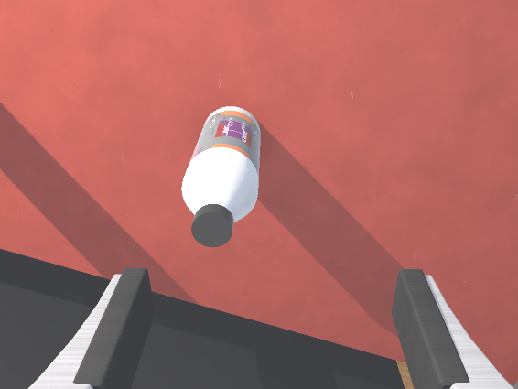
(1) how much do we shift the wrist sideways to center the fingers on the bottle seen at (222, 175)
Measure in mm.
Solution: left 43 mm
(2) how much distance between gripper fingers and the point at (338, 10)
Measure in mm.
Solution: about 392 mm
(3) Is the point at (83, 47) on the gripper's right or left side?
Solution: left
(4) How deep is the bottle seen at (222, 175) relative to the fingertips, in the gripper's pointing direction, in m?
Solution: about 0.223 m
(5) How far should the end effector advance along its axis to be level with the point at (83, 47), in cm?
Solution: about 38.1 cm
